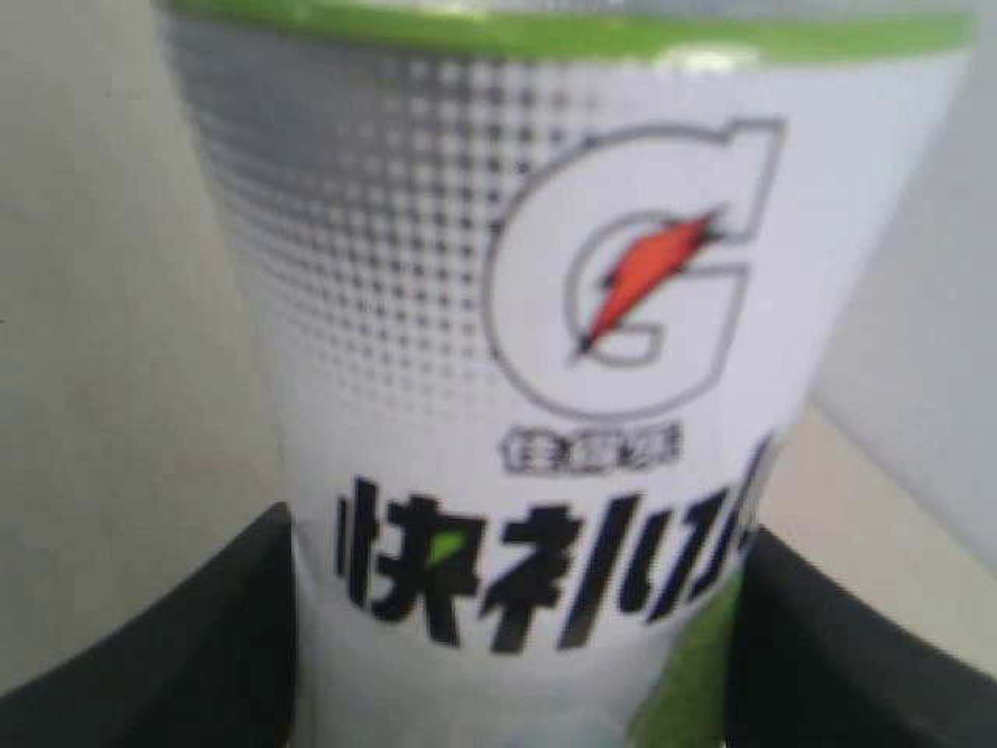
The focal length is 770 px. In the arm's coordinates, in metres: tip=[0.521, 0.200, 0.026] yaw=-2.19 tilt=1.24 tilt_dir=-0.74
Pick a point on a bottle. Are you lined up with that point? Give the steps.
Bottle: pixel (552, 242)
Going straight down, the gripper lands at: (381, 739)
Error right in the picture ≈ -0.025 m (measured in the arm's xy plane; from this camera angle, the point appears right of the landing spot)
Error up in the picture ≈ -0.023 m (measured in the arm's xy plane; from this camera angle, the point appears above the landing spot)
Picture right, in the arm's axes = (cos(yaw), sin(yaw)) = (cos(-2.19), sin(-2.19)) = (-0.580, -0.814)
Picture up, in the arm's axes = (-sin(yaw), cos(yaw)) = (0.814, -0.580)
Move = error right × picture right + error up × picture up = -0.025 × (-0.580, -0.814) + (-0.023) × (0.814, -0.580) = (-0.004, 0.034) m
Target = tip + move = (0.521, 0.200) + (-0.004, 0.034) = (0.517, 0.234) m
Distance to move = √((-0.004)² + 0.034²) = 0.034 m
Lined up (within 0.02 m)? 0.034 ≥ 0.02, so no
